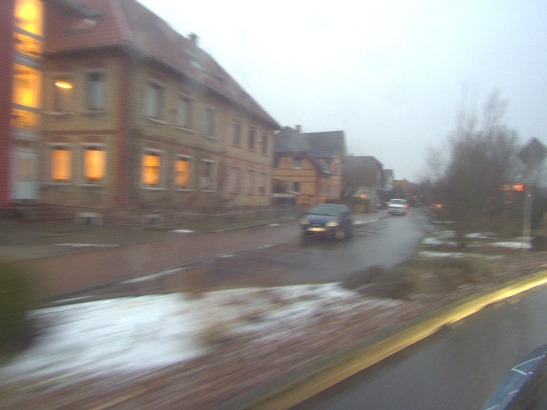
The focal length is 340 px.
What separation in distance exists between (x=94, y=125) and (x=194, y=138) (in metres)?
5.25

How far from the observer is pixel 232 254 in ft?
30.5

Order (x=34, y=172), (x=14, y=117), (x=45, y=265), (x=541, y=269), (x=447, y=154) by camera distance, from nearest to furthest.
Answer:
(x=45, y=265) → (x=541, y=269) → (x=447, y=154) → (x=14, y=117) → (x=34, y=172)

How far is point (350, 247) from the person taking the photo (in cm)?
1166

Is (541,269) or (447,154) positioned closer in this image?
(541,269)

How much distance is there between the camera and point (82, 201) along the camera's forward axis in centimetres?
1394

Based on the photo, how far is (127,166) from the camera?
1359cm

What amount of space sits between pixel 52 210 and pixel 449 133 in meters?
15.4

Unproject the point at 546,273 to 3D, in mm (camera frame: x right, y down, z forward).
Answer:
(5136, 1247, 6796)

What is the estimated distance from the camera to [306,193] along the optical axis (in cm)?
3913

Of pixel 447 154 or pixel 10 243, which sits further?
pixel 447 154

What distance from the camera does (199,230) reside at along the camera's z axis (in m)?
13.4

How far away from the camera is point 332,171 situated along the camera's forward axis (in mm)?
40785

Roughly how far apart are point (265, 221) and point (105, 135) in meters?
8.70

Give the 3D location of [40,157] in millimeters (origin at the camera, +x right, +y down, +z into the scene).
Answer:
(-10471, -2047, 14534)

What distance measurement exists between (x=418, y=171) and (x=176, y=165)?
10821mm

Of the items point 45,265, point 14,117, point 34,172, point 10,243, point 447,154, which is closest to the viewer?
point 45,265

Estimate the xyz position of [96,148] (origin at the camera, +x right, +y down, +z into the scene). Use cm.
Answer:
(-753, -231, 1395)

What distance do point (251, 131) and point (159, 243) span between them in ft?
53.4

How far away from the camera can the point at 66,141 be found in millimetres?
14067

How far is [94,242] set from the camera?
9212mm

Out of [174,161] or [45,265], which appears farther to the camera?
[174,161]

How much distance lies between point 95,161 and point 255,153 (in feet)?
40.4
